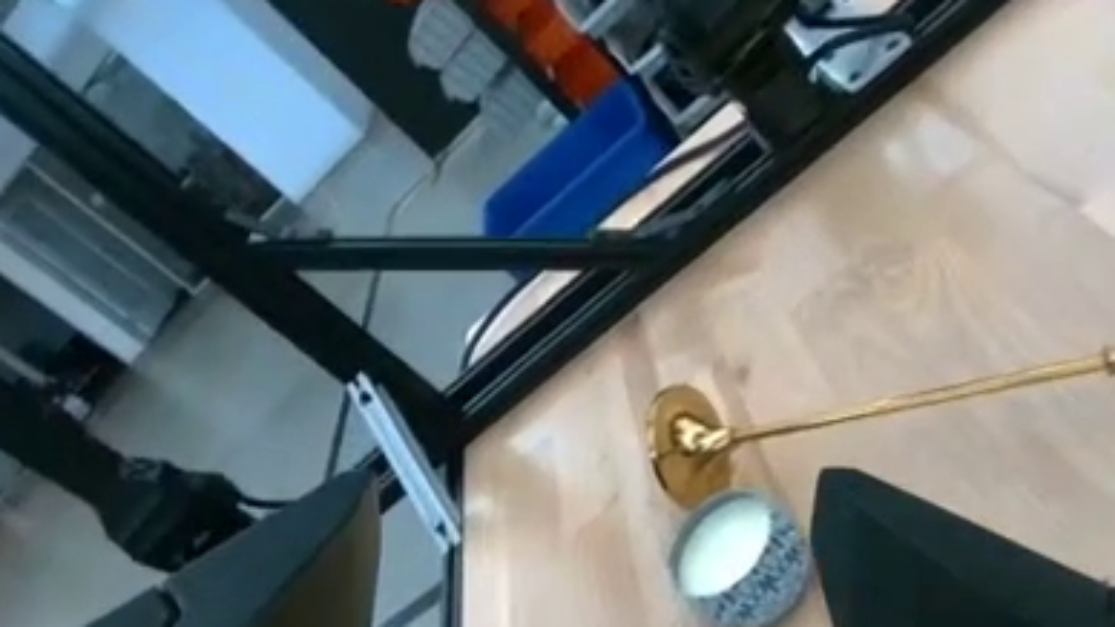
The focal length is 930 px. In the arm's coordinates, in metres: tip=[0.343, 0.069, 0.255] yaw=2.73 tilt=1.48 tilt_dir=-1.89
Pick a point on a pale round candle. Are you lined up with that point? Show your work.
Pale round candle: at (725, 542)
Spot straight below the gripper: below the image
Offset right in the image ~ -0.088 m
Offset up in the image ~ 0.245 m
Image right, in the arm's axes = (cos(yaw), sin(yaw)) = (cos(2.73), sin(2.73)) = (-0.916, 0.400)
Image up, in the arm's axes = (-sin(yaw), cos(yaw)) = (-0.400, -0.916)
Move = offset right * image right + offset up * image up = -0.088 * (-0.916, 0.400) + 0.245 * (-0.400, -0.916) = (-0.017, -0.260) m
New position = tip + move = (0.343, 0.069) + (-0.017, -0.260) = (0.326, -0.191) m
Distance to move = sqrt((-0.017)**2 + (-0.260)**2) = 0.261 m
Lined up (within 0.02 m)? 0.261 >= 0.02, so no
